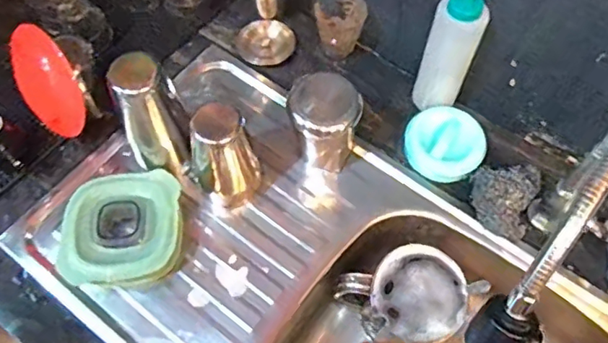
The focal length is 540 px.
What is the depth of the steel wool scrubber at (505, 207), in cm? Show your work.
Opposite edges: (513, 165), (513, 242)
Physical span ≈ 9.6 cm
Span in pixels = 242 − 165 = 77 px
Depth = focal length × physical span ÷ span in pixels = 540 × 9.6 ÷ 77 = 67.3 cm
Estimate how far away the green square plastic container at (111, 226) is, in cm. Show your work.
Opposite edges: (61, 224), (182, 224)
Physical span ≈ 14.7 cm
Span in pixels = 182 − 61 = 121 px
Depth = focal length × physical span ÷ span in pixels = 540 × 14.7 ÷ 121 = 65.6 cm
